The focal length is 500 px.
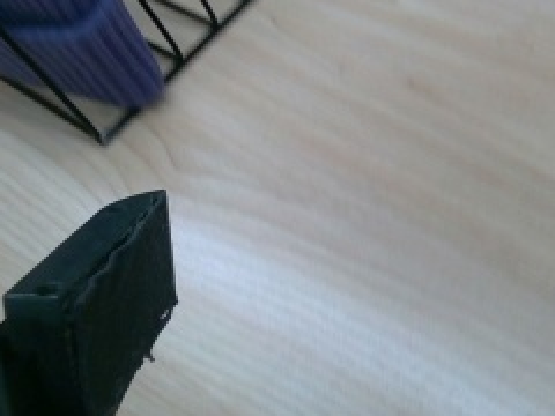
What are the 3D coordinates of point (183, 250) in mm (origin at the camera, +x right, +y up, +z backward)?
(-41, -19, -233)

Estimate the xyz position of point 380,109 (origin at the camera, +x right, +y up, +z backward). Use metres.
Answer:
(0.054, 0.051, -0.255)

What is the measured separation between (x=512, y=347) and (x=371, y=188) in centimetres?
9.1

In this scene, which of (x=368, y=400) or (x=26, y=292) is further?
(x=368, y=400)

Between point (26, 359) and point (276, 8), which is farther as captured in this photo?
point (276, 8)

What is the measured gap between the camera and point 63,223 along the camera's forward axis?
0.25m

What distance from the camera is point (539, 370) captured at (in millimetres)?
191

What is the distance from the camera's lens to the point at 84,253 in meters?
0.08

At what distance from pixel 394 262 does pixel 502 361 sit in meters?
0.06

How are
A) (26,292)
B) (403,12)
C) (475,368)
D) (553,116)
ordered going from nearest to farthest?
(26,292) < (475,368) < (553,116) < (403,12)

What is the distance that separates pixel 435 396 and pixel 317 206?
9.5 cm

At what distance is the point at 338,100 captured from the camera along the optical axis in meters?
0.26

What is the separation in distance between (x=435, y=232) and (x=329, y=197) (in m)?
0.05

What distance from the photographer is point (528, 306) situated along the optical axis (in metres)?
0.20

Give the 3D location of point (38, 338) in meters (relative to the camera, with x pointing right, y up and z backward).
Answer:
(-0.030, -0.017, -0.067)

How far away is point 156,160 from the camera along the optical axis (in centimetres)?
25.7

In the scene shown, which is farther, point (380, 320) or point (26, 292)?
point (380, 320)

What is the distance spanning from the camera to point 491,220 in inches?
8.70

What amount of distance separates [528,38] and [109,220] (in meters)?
0.26

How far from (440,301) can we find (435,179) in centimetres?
5.9

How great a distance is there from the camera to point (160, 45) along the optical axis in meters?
0.29

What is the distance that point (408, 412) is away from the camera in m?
0.19

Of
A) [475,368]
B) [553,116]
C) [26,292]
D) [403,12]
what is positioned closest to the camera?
[26,292]
